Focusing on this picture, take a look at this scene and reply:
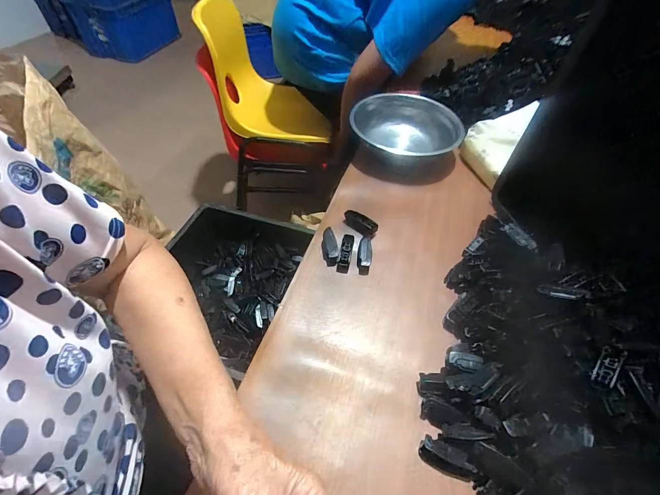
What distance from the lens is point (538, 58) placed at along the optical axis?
0.880 metres

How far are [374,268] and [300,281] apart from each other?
10.6 centimetres

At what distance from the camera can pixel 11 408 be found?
0.198 meters

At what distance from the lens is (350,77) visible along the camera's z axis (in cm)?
89.5

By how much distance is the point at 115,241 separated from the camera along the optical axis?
27.6 cm

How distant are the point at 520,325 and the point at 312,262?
25.9 cm

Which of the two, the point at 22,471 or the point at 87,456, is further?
the point at 87,456

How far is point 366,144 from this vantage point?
0.587 meters

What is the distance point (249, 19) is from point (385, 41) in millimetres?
1699

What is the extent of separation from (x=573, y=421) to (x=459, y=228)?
0.279m

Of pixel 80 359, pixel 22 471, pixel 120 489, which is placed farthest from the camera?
pixel 120 489

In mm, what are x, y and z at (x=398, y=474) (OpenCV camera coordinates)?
(65, 215, 304)

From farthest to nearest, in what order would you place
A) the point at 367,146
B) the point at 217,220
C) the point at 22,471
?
the point at 217,220 > the point at 367,146 > the point at 22,471

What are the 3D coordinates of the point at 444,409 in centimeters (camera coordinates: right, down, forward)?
(11.7, 16.5, 32.7)

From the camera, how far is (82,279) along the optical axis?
0.271 metres

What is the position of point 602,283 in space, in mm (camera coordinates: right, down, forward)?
(309, 41, 364)

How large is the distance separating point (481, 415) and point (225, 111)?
95.9 cm

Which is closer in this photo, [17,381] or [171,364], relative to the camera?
[17,381]

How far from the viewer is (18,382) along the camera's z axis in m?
0.204

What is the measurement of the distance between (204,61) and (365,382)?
2.916ft

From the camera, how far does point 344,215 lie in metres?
0.501

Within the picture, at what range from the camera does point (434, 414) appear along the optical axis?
1.076 ft

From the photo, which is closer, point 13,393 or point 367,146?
point 13,393
